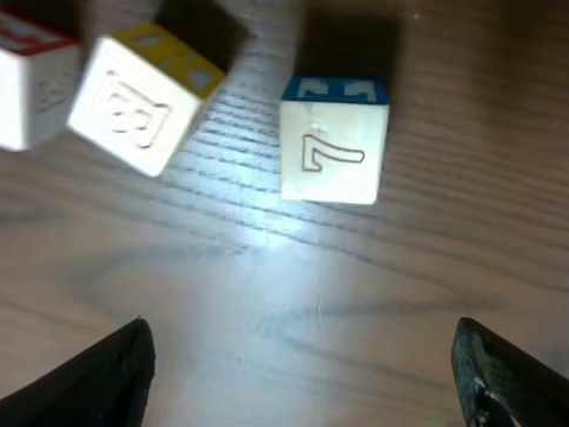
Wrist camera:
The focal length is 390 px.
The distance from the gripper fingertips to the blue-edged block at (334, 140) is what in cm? 5.7
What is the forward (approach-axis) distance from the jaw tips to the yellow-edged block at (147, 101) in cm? 3.5
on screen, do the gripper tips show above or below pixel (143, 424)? above
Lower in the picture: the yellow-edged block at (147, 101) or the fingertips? the fingertips
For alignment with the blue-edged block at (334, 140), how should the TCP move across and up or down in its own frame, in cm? right by 1.0, then up by 4.5
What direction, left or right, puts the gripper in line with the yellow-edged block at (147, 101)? left
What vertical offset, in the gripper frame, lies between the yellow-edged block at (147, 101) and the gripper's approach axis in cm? up by 5.5
